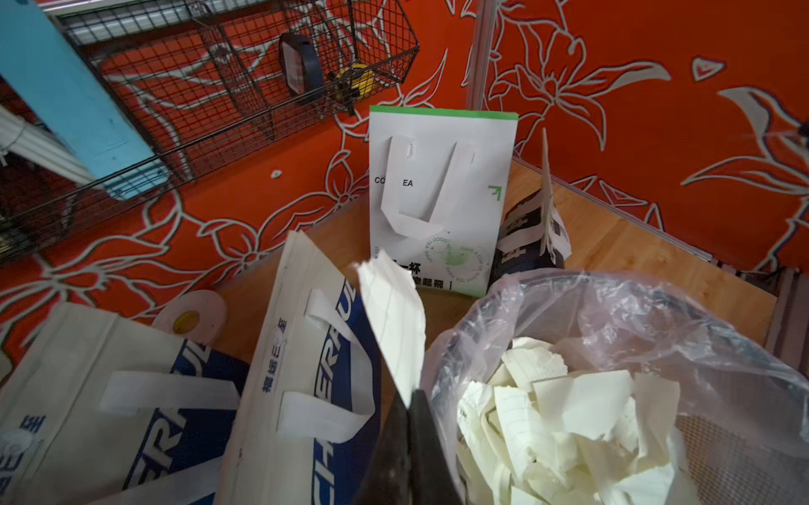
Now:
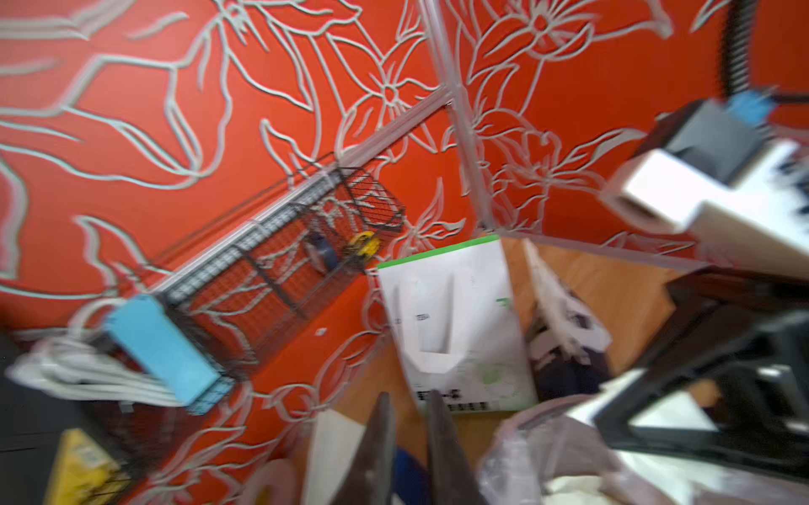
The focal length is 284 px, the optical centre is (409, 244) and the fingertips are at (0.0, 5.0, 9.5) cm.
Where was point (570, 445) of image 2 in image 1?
[550, 309]
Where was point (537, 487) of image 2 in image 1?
[511, 337]
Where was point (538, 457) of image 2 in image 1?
[520, 314]
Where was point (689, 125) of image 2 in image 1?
out of view
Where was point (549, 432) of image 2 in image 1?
[544, 292]
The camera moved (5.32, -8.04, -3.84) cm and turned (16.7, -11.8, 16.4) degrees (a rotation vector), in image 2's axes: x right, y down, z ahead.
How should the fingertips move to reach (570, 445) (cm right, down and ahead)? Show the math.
Same point in image 1: (550, 309)
Lens distortion: small
With the camera's turn undone = (550, 309) rotated by (-16.7, 11.8, -16.4) degrees = (684, 356)
Disparity in x = 684 - 570 = 114 px
Pixels from centre = 684 - 409 = 275 px
Depth = (focal length * move right - pixels from centre * move ahead) / disparity = (284 * 5.32 - 275 * (-3.84)) / 114 = (1510.88 - (-1056)) / 114 = 2566.88 / 114 = 22.5 cm
Right of the camera ~ 12.8 cm
Down from the camera ~ 15.0 cm
From the fingertips = (right, down, depth) - fingertips = (12.8, 15.0, 22.5) - (0.0, 5.0, 9.5) = (12.8, 10.0, 13.0) cm
Between the fingers? no
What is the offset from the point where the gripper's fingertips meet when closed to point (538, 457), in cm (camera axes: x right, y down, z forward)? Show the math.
Same point in image 1: (520, 314)
Lens distortion: small
With the camera's turn undone = (520, 314) rotated by (-16.7, 11.8, -16.4) degrees = (646, 372)
Disparity in x = 646 - 538 = 108 px
Pixels from centre = 646 - 409 = 237 px
Depth = (focal length * move right - pixels from centre * move ahead) / disparity = (284 * 5.32 - 237 * (-3.84)) / 108 = (1510.88 - (-910.08)) / 108 = 2420.96 / 108 = 22.4 cm
Right of the camera ~ 10.2 cm
Down from the camera ~ 15.8 cm
From the fingertips = (right, down, depth) - fingertips = (10.2, 15.8, 22.4) - (0.0, 5.0, 9.5) = (10.2, 10.8, 12.9) cm
Between the fingers? no
